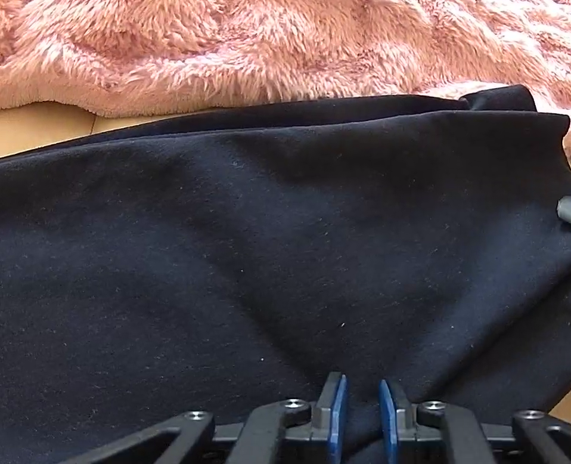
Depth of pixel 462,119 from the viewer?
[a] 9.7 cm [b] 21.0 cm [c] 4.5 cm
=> [b]
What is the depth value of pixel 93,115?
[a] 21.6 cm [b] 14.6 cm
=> [a]
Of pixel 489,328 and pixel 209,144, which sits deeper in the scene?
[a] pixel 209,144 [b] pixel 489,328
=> [a]
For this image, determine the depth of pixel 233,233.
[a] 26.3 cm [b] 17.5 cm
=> [b]
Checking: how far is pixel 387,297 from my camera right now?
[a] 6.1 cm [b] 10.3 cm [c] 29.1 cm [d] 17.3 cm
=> [d]
